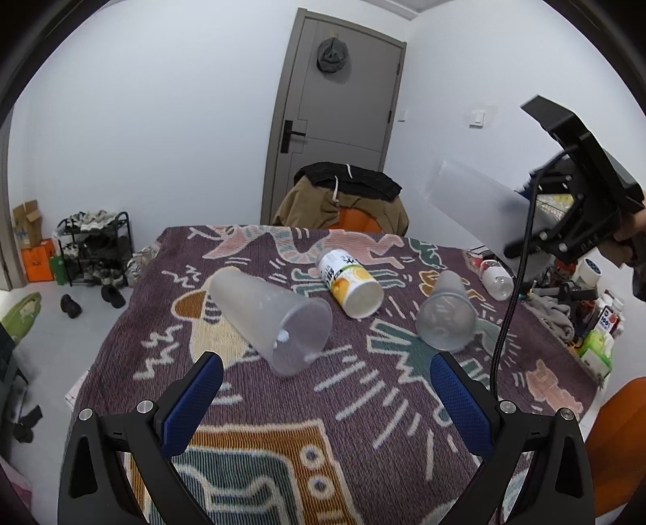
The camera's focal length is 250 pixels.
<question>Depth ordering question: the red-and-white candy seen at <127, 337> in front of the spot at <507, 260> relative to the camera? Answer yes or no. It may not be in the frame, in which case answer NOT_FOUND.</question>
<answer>NOT_FOUND</answer>
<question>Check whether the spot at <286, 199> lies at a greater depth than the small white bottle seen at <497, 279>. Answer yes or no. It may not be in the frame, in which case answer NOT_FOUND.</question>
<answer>Yes</answer>
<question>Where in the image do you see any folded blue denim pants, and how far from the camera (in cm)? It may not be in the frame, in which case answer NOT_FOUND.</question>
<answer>NOT_FOUND</answer>
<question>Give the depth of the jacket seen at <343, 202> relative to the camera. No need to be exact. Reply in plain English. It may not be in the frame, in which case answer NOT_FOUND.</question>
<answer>Approximately 112 centimetres.</answer>
